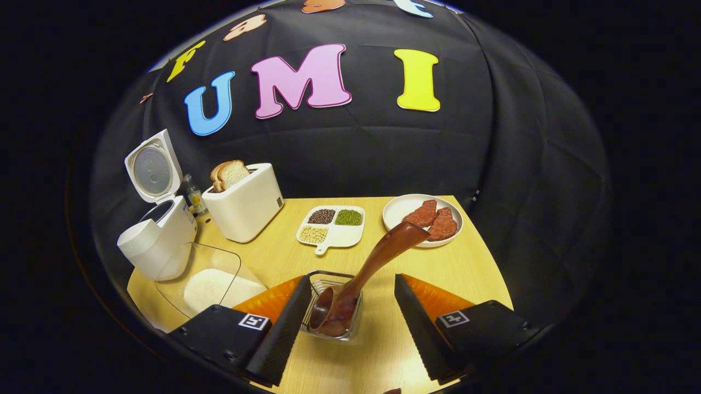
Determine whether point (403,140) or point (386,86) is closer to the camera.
point (386,86)

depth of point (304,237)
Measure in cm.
38.7 cm

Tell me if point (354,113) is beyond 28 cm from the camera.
yep

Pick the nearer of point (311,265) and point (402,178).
point (311,265)

